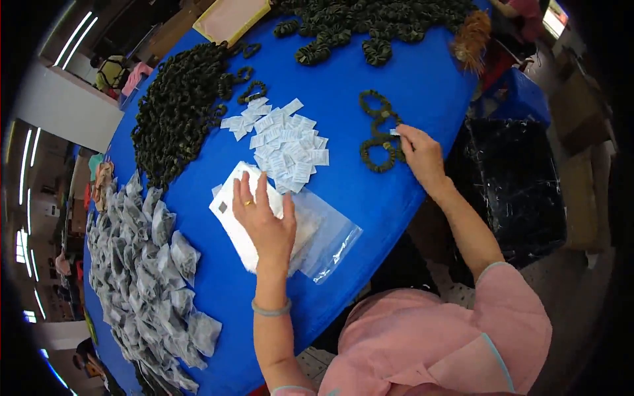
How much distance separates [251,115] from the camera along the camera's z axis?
462mm

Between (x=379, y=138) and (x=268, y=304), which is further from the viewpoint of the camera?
(x=379, y=138)

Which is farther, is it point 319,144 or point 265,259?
point 319,144

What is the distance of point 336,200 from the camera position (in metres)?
0.39

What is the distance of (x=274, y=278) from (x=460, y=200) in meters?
0.36

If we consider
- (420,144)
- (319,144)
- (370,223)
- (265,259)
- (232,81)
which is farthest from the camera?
(232,81)

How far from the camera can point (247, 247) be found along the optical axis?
404 mm

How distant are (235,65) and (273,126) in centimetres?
33.7

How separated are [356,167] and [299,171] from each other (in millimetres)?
113

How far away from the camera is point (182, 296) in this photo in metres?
0.41

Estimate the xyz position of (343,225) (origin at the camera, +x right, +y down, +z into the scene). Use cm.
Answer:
(5.3, 4.6, 38.0)

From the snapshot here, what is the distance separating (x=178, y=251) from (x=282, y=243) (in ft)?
1.08

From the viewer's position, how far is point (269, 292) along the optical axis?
0.29 m

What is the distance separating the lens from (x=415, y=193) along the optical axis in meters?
0.36

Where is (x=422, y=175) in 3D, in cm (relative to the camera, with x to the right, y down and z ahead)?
(19.5, -4.5, 32.9)

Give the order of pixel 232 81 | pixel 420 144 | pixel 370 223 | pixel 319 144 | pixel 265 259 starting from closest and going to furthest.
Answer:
pixel 265 259 < pixel 420 144 < pixel 370 223 < pixel 319 144 < pixel 232 81

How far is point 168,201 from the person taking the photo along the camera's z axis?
0.50m

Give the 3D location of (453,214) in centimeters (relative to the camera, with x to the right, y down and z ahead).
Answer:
(26.0, 2.6, 31.8)

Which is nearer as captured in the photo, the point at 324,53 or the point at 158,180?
the point at 324,53

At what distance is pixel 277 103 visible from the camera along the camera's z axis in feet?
1.54

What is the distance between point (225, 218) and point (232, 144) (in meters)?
0.19

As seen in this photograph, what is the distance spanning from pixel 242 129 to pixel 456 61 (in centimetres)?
63.3

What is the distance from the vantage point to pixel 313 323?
0.36 metres
